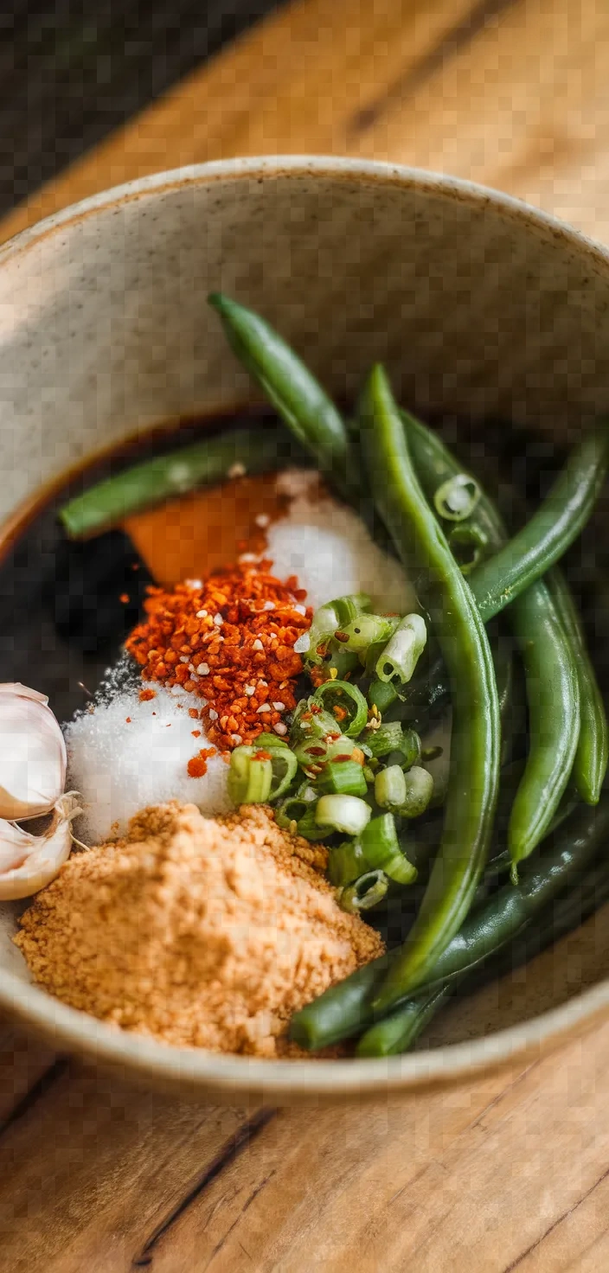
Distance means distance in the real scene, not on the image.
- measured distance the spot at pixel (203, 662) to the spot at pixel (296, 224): 0.083 m
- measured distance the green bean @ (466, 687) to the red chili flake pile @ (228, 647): 0.040 m
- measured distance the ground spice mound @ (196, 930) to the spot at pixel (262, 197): 0.130 m
